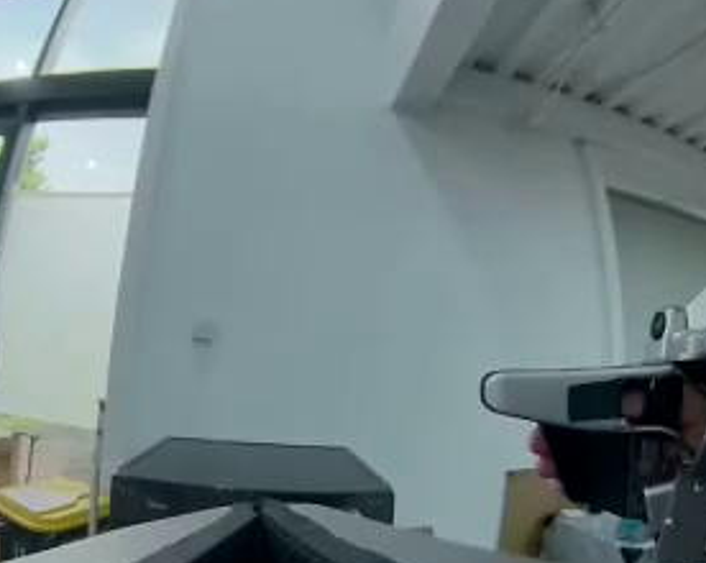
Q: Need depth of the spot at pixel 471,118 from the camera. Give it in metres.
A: Depth: 2.040 metres.
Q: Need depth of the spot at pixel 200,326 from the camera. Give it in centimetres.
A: 142.6 centimetres or so.
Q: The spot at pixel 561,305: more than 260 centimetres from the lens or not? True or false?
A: false
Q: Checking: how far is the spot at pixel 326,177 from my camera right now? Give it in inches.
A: Roughly 68.0 inches from the viewpoint.
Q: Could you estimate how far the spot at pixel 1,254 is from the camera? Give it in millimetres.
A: About 1526 millimetres from the camera.
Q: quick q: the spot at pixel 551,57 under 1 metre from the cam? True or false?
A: false
